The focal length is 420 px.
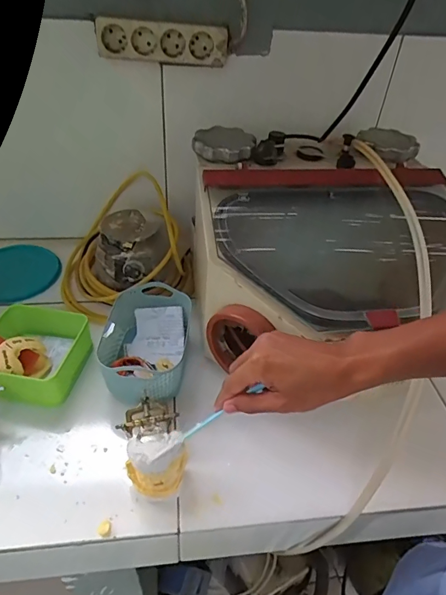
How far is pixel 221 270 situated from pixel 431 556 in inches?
15.29

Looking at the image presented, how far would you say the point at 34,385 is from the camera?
550mm

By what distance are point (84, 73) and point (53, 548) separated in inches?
32.79

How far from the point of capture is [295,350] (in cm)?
38.8

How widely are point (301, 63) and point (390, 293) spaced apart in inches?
17.92

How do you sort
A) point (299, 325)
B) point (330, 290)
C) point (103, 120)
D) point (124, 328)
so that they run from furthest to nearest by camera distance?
point (103, 120), point (330, 290), point (124, 328), point (299, 325)

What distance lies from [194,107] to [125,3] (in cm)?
23.7

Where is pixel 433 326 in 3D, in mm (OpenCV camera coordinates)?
(189, 26, 375)

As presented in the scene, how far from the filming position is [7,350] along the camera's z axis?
576mm

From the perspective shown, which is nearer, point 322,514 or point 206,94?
point 322,514

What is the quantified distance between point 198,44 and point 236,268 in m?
0.396

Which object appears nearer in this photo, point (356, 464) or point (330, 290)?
point (356, 464)

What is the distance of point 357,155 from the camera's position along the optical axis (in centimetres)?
66.1

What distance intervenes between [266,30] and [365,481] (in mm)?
676

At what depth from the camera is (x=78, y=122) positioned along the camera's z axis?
909 millimetres

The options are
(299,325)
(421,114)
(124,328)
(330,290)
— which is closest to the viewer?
(299,325)

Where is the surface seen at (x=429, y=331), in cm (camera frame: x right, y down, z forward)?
(18.4, 3.0, 37.3)

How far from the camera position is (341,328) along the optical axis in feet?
1.570

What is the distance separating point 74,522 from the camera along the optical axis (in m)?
0.472

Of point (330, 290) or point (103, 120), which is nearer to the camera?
point (330, 290)

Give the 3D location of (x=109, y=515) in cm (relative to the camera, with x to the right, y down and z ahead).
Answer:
(-12.9, 25.0, 47.8)

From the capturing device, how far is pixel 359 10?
708 millimetres

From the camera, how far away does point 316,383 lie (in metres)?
0.375
